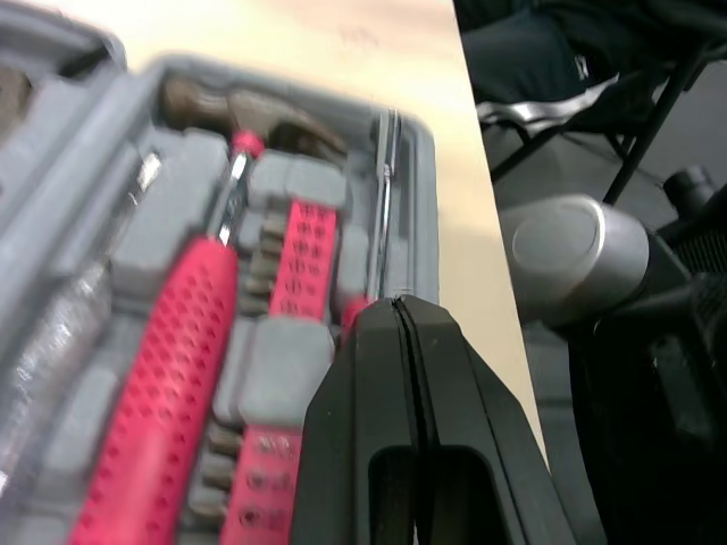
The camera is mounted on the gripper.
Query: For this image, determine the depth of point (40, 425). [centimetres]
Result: Approximately 9.8 centimetres
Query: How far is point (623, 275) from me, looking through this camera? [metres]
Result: Approximately 0.272 metres
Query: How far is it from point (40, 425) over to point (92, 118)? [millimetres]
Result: Approximately 100 millimetres
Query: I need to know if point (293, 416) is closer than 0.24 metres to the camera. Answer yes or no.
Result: Yes
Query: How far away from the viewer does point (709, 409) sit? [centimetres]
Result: Approximately 19.4 centimetres
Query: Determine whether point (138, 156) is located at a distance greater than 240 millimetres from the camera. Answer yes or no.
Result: No
